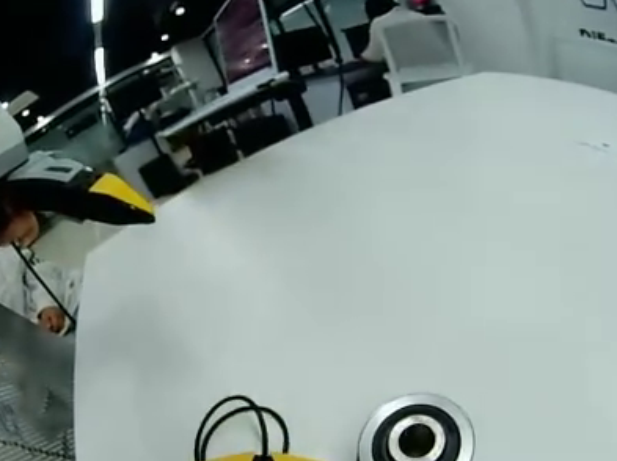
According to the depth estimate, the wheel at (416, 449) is 8.8 cm from the camera.
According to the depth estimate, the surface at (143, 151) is 311.1 cm from the camera.
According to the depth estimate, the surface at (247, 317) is 20.1 cm from the camera.
